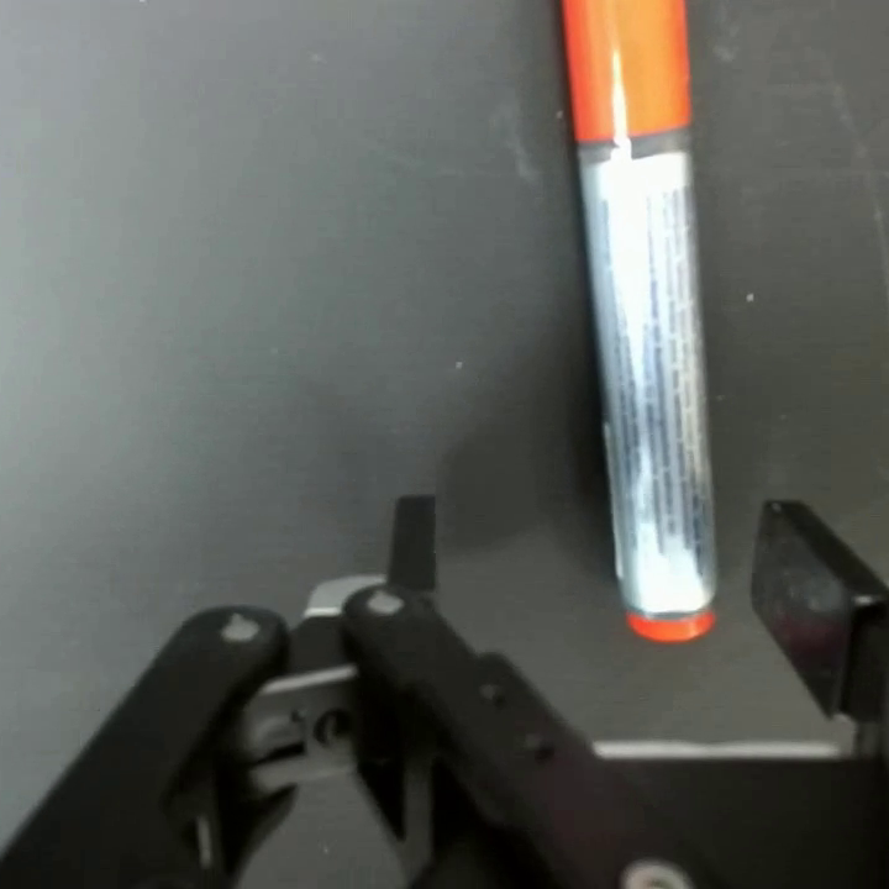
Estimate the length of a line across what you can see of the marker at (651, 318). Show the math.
Actual size ≈ 1.8 cm
Edge pixels: (595, 322), (701, 316)
Size in pixels = √((701 - 595)² + (322 - 316)²) = 106 px
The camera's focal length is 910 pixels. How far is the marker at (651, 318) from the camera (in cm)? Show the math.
Distance = focal length · actual size / size in pixels = 910 · 1.8 / 106 = 15.5 cm
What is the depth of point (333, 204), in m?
0.155
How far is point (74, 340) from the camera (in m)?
0.159
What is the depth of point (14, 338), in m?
0.158
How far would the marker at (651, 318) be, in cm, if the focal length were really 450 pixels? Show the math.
Distance = focal length · actual size / size in pixels = 450 · 1.8 / 106 = 7.6 cm
